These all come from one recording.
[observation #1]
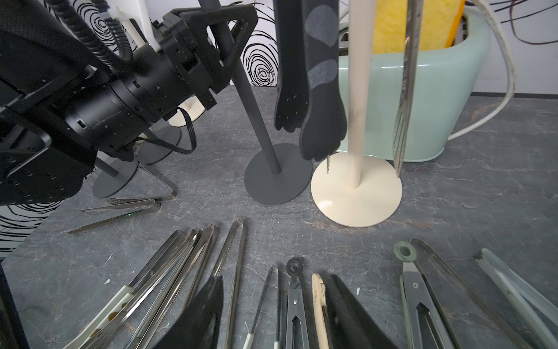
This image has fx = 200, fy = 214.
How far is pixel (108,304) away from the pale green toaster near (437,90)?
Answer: ~538 mm
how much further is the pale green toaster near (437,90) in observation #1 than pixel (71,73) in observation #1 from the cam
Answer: ~65 mm
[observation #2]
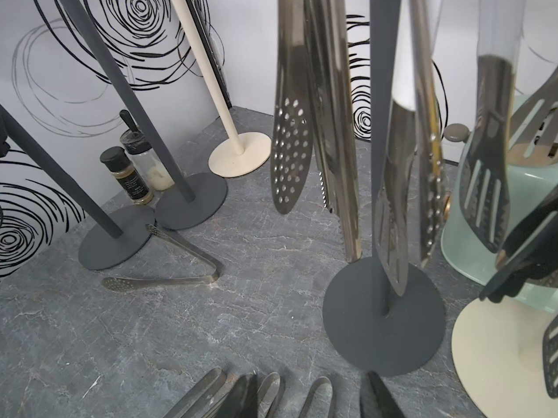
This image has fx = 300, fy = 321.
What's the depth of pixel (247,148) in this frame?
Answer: ~642 mm
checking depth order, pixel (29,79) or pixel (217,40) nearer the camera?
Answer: pixel (29,79)
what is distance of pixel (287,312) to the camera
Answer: ~374 mm
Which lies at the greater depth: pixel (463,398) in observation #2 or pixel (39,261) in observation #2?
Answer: pixel (39,261) in observation #2
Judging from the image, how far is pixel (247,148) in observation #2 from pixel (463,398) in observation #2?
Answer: ~535 mm
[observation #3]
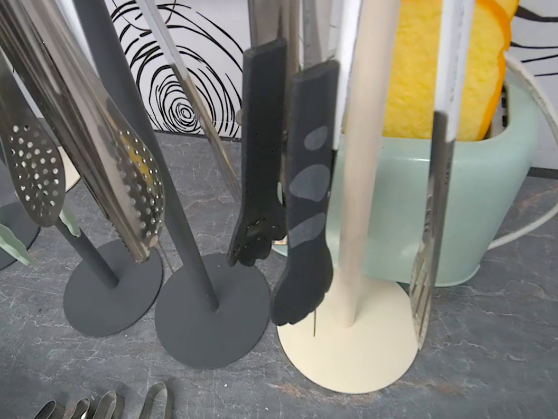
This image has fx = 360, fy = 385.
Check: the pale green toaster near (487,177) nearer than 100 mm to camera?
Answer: no
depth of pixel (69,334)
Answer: ~393 mm
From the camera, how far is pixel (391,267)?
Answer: ~377 mm
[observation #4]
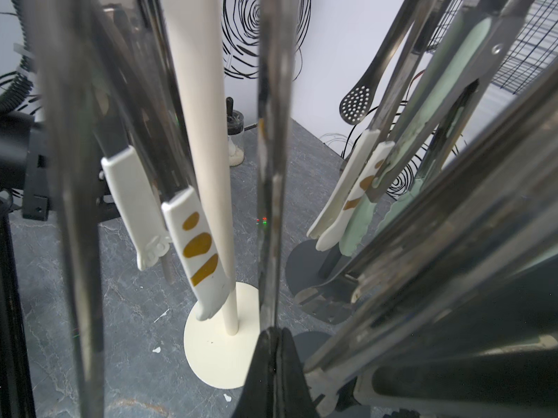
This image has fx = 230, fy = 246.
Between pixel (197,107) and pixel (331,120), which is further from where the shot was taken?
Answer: pixel (331,120)
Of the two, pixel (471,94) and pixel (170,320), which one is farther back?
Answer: pixel (170,320)
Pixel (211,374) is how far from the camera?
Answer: ~321 mm
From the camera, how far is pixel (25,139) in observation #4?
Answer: ~163 mm
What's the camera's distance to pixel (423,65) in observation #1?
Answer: ~212 mm
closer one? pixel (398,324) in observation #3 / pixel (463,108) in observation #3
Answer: pixel (463,108) in observation #3
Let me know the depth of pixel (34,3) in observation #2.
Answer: ~554 mm
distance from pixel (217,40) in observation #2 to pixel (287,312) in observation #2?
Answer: ~646 mm
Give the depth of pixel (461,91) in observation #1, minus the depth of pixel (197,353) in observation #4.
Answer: -115 mm
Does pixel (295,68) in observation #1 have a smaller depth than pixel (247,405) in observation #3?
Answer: yes
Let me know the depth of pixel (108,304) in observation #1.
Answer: ~310 mm
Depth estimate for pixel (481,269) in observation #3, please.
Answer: ~414 mm
